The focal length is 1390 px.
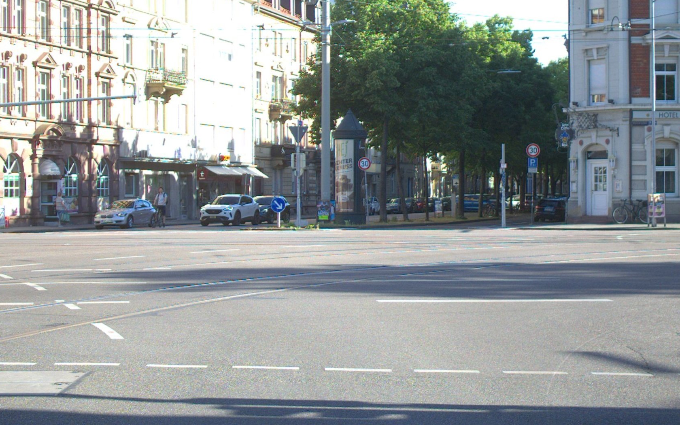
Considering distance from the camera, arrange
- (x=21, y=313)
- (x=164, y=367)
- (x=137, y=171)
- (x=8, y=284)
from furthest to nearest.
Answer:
(x=137, y=171) → (x=8, y=284) → (x=21, y=313) → (x=164, y=367)

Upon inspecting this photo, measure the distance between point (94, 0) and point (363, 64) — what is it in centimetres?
1551

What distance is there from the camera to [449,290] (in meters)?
18.7

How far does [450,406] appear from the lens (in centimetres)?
927

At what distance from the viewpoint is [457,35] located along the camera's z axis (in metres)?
69.0

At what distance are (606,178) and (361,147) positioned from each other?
12.0 metres

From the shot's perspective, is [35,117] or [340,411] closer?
[340,411]

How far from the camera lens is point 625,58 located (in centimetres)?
5802

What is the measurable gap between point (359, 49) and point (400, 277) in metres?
48.5

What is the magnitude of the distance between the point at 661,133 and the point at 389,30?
57.5ft

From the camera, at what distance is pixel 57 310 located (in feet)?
50.4

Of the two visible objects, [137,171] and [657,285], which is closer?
[657,285]

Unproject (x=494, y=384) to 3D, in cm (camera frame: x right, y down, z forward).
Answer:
(115, 128, 1037)

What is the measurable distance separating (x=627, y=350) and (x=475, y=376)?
231 centimetres

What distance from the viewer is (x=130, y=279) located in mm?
20086

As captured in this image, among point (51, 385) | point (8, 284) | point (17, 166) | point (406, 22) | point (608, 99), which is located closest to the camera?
point (51, 385)

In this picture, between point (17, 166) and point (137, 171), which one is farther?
point (137, 171)

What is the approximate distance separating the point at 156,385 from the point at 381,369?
2062 mm

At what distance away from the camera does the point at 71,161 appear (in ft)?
229

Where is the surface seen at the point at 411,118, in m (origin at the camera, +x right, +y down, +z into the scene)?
(3.75, -4.93, 73.30)

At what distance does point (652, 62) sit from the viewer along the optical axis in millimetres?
57604

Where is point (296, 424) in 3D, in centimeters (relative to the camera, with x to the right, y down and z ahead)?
(-27, 129, 848)

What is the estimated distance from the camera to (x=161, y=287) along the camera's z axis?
61.4ft
